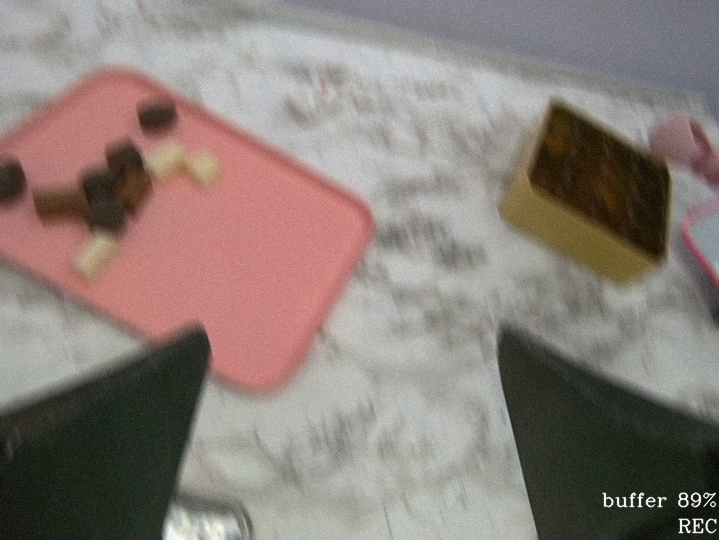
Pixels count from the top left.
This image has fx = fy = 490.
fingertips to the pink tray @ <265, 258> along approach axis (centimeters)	20.7
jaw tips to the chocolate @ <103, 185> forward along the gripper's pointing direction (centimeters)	23.3
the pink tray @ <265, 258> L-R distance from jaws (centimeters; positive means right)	-8.8
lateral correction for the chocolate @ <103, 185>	left
